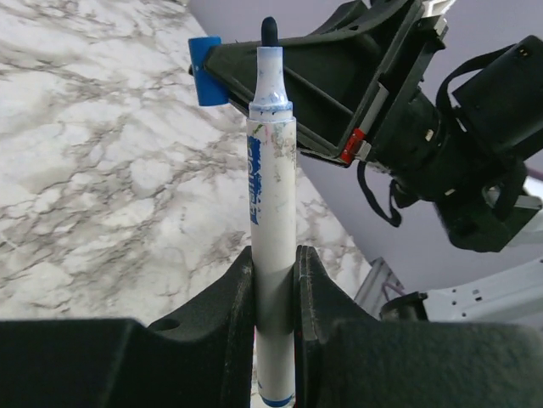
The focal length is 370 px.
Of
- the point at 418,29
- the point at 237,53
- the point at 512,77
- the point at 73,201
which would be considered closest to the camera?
the point at 237,53

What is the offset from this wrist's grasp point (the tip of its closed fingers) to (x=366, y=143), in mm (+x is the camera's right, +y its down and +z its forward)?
(48, -53, 47)

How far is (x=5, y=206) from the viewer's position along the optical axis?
1.089 ft

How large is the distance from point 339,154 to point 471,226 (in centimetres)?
14.9

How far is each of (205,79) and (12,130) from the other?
302 mm

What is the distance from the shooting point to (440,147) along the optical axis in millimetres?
243

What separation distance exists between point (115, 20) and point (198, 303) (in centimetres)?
65.0

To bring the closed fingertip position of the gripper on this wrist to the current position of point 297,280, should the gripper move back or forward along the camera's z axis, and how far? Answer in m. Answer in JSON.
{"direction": "back", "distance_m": 0.039}

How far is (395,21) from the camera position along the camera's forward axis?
197mm

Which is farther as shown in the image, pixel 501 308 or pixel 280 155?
pixel 501 308

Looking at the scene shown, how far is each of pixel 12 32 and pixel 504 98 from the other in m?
0.516

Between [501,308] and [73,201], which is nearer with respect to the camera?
[73,201]

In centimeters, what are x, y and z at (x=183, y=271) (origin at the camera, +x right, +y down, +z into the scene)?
(-10.0, 7.8, 42.9)

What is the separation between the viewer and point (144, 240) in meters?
0.414

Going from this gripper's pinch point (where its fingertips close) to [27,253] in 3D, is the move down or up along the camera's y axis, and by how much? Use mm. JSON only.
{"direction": "down", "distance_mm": 22}

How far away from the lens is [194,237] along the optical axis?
1.536 ft

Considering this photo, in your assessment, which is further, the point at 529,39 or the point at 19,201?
the point at 19,201

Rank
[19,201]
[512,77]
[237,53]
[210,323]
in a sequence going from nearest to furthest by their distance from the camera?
1. [210,323]
2. [237,53]
3. [512,77]
4. [19,201]

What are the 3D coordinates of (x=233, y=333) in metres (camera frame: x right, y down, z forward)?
(-0.007, 0.025, 0.070)

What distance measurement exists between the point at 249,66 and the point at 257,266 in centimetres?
10.4

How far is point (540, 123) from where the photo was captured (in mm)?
220

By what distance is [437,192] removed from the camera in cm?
27.4

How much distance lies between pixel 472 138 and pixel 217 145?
43.6 cm

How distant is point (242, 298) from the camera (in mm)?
93

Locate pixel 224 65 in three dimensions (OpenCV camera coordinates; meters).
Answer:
(-0.021, -0.064, 0.172)

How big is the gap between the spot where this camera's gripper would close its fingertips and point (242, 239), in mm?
385

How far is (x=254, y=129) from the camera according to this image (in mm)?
108
